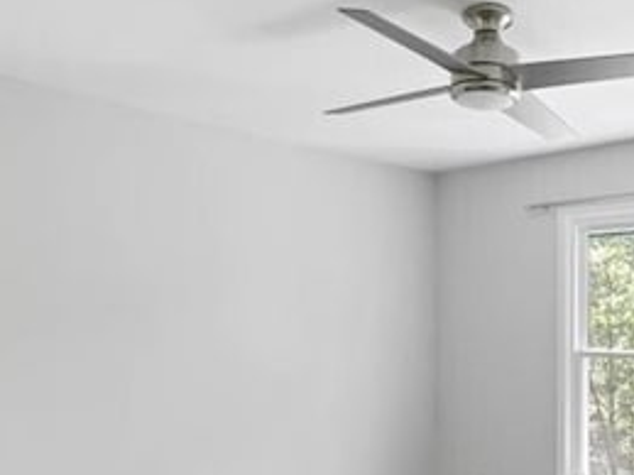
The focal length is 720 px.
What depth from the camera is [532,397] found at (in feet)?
13.7

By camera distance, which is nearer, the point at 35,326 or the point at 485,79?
the point at 485,79

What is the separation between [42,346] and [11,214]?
563mm

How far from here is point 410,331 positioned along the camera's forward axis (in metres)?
4.72

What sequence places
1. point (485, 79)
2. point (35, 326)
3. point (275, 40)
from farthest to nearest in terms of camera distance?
1. point (35, 326)
2. point (275, 40)
3. point (485, 79)

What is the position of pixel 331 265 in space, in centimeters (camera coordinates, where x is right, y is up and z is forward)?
(11, -18, 436)

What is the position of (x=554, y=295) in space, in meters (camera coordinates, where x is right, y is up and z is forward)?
(1.43, -0.34, 4.13)

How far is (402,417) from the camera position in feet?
15.1

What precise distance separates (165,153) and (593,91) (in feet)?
6.70

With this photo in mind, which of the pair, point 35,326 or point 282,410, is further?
point 282,410

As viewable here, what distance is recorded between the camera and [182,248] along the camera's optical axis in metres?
3.77

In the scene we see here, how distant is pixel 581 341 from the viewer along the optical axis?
4059 millimetres

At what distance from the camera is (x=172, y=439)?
3.62m

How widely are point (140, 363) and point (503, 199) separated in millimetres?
2370

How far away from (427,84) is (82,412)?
2.09 meters

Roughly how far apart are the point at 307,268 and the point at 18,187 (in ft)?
5.05

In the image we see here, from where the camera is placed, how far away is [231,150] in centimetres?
399

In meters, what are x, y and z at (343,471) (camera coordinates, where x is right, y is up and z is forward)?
(0.17, -1.43, 4.26)

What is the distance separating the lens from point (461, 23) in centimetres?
248

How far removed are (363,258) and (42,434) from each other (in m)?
2.06

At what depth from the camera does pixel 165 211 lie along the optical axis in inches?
147

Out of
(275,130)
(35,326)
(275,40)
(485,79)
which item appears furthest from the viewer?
(275,130)

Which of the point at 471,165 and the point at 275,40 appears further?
the point at 471,165
